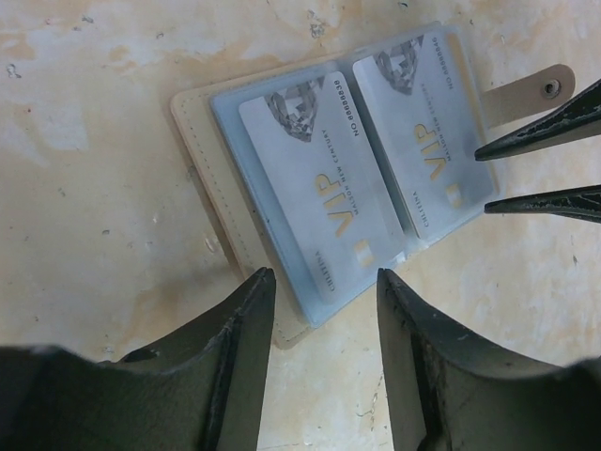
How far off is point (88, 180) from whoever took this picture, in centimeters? 13.5 cm.
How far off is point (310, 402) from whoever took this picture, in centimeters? 17.4 cm.
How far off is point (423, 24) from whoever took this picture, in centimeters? 21.0 cm.
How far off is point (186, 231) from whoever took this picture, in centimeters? 15.0 cm.
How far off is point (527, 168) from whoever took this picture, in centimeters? 25.5 cm.
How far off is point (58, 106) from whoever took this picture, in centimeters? 13.2 cm.
